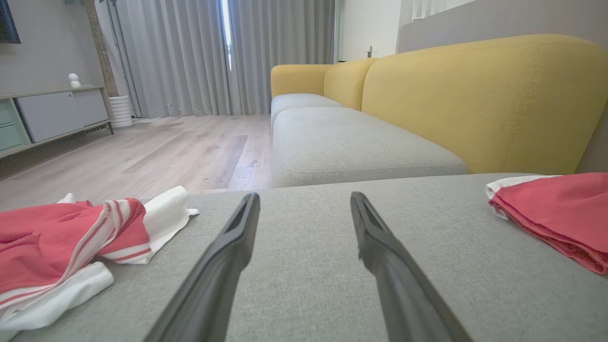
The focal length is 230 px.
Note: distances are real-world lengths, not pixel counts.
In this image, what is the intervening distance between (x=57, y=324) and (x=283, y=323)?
0.624ft

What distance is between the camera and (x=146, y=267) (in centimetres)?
23.8

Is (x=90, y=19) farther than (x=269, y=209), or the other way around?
(x=90, y=19)

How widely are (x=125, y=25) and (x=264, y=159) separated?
10.008ft

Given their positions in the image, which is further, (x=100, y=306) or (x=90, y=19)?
(x=90, y=19)

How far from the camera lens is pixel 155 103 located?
11.007 ft

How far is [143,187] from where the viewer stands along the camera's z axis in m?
1.306

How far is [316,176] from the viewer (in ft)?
1.965

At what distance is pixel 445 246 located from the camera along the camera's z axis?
25.6 centimetres

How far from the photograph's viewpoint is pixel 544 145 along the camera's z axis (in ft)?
1.955

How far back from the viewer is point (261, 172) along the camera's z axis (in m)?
1.485

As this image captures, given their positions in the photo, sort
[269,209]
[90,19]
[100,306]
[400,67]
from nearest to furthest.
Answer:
[100,306], [269,209], [400,67], [90,19]

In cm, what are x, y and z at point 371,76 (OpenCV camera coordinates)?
(42.5, -66.6, 145.9)

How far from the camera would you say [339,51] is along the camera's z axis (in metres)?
3.125

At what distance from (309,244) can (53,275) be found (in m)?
0.250

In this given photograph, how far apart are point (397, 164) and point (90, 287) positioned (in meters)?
0.637

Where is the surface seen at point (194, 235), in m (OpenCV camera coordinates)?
(-0.135, 0.067, 0.286)

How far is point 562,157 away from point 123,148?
2672mm

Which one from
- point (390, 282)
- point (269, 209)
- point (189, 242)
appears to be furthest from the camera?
point (269, 209)

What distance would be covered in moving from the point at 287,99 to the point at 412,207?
78.02 inches

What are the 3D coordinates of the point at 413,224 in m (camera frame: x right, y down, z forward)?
(0.141, 0.055, 0.296)

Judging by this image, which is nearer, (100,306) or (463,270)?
(100,306)

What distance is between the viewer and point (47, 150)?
195.0 centimetres
